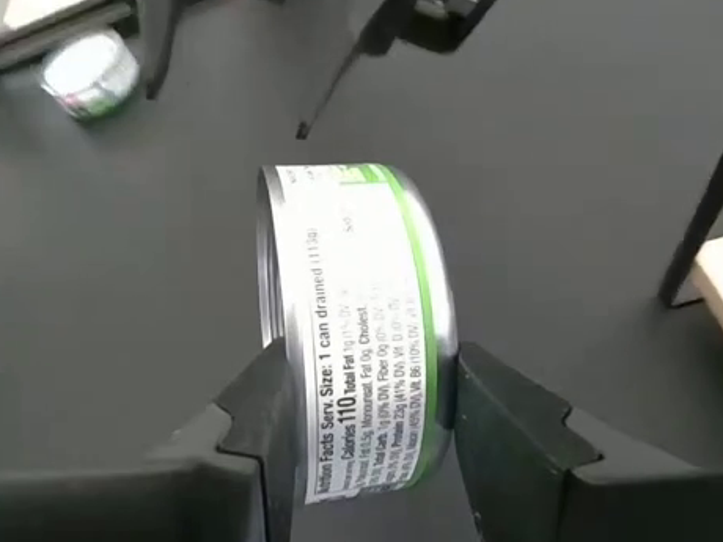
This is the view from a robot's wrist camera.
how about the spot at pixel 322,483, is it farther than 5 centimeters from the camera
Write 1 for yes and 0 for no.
1
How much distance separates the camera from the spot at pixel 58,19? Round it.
54 centimeters
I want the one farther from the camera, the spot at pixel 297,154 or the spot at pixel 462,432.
the spot at pixel 297,154
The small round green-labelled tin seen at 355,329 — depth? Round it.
10 centimeters
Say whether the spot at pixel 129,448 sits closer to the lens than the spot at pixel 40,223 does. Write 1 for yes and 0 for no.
1
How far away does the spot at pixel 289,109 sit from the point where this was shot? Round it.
40 centimeters
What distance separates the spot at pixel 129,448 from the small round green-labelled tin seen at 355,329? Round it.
25 centimeters
